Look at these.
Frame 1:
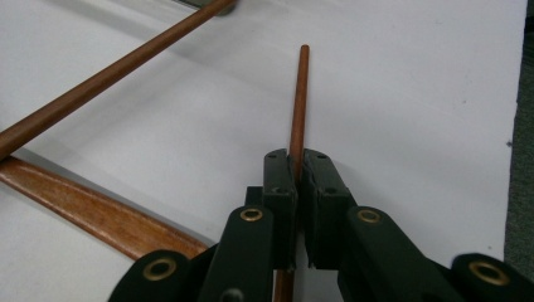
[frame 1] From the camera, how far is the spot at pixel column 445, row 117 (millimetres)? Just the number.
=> 130
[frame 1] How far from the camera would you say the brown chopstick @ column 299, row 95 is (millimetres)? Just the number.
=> 129
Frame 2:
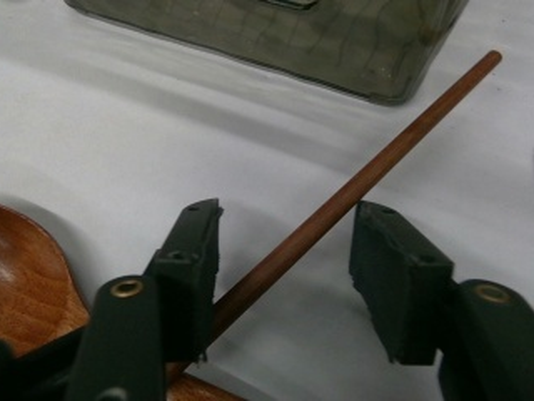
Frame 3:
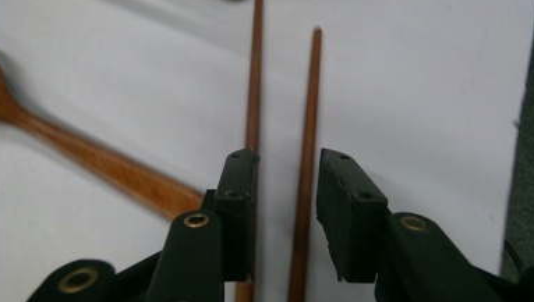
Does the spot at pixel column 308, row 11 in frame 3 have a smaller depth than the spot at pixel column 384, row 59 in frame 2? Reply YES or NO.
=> NO
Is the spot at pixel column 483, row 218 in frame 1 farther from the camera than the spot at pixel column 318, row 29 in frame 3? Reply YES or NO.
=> NO
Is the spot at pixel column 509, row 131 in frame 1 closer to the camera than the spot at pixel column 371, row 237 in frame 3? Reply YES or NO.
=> NO
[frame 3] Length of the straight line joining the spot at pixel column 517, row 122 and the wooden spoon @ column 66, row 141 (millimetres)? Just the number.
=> 208
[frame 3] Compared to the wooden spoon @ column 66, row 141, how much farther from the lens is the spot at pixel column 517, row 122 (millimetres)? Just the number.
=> 24
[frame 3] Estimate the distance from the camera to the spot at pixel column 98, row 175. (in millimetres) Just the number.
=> 126
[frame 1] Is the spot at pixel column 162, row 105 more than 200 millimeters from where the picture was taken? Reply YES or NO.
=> NO
